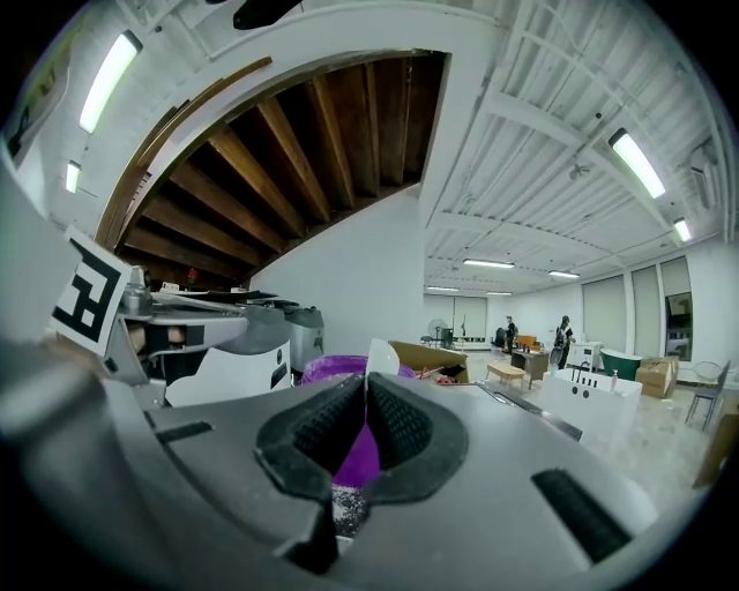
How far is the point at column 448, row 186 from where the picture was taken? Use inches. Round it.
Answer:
Seen from the camera, the point at column 448, row 186 lies at a depth of 58 in.
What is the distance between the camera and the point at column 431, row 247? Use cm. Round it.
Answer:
In camera coordinates, the point at column 431, row 247 has a depth of 340 cm.
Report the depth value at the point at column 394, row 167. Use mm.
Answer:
From the viewpoint of this photo, the point at column 394, row 167 is 1383 mm away.
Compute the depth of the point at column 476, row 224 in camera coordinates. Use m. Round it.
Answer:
The range from the camera to the point at column 476, row 224 is 2.30 m.
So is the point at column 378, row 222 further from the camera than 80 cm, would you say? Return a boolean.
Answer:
true
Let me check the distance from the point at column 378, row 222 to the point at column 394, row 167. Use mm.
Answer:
Straight-line distance, the point at column 378, row 222 to the point at column 394, row 167: 538 mm.
